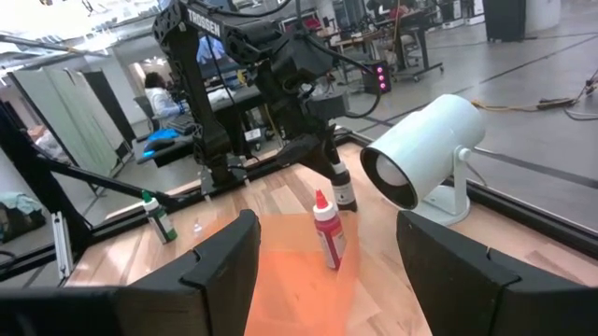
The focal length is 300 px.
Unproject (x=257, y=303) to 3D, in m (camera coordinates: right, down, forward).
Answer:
(-0.057, 0.182, 0.409)

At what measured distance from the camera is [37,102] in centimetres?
315.5

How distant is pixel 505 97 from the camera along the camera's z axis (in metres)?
3.09

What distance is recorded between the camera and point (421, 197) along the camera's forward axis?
15.69 inches

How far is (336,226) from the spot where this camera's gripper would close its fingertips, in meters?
0.30

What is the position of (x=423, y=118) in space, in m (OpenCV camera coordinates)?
(0.169, -0.070, 0.411)

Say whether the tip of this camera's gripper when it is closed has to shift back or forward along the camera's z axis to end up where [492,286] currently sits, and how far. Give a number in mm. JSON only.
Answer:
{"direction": "back", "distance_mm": 49}

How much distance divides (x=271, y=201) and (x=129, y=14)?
4490 mm

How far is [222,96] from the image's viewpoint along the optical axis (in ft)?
4.58

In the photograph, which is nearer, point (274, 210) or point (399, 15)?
point (274, 210)

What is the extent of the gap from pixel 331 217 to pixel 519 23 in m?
5.25

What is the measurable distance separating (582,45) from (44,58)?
6790mm

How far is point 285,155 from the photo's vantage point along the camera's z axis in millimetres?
437

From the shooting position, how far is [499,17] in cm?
423.4

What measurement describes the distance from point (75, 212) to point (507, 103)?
138.12 inches

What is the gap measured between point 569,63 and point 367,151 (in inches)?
174.70

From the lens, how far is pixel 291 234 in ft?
1.58

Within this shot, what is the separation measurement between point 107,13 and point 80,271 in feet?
14.68

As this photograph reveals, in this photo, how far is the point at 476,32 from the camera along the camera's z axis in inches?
176.56

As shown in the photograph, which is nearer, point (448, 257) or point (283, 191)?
point (448, 257)

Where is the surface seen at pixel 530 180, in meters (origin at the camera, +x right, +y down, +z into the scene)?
(1.435, 0.068, 1.867)

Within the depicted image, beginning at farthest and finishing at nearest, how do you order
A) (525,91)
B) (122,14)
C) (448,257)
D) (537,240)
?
1. (122,14)
2. (525,91)
3. (537,240)
4. (448,257)

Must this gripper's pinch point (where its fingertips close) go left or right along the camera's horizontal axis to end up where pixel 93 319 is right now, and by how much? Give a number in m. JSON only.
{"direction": "left", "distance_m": 0.036}

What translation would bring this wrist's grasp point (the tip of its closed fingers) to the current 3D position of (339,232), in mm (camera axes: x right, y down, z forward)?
(42, 65, 293)

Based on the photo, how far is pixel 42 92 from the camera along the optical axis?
3207mm

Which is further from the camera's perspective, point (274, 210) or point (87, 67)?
point (87, 67)

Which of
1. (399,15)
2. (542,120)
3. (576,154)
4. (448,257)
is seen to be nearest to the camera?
(448,257)
